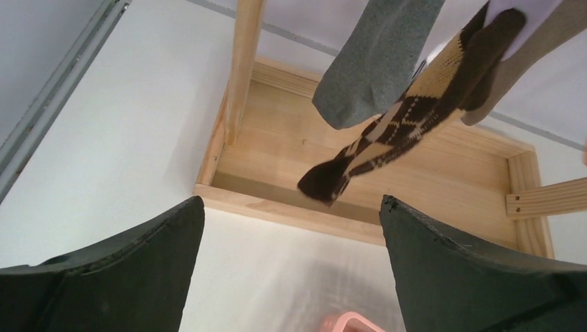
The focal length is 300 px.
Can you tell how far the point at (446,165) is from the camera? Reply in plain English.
The estimated depth of the point at (446,165) from the camera is 0.545 m.
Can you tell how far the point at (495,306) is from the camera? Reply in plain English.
The estimated depth of the point at (495,306) from the camera is 0.064 m.
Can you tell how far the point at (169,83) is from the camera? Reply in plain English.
The estimated depth of the point at (169,83) from the camera is 0.460 m.
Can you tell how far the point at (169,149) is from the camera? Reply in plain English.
The estimated depth of the point at (169,149) from the camera is 0.425 m.
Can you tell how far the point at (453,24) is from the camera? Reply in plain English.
The estimated depth of the point at (453,24) from the camera is 0.500 m.
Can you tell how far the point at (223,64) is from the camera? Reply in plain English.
The estimated depth of the point at (223,64) from the camera is 0.498 m.
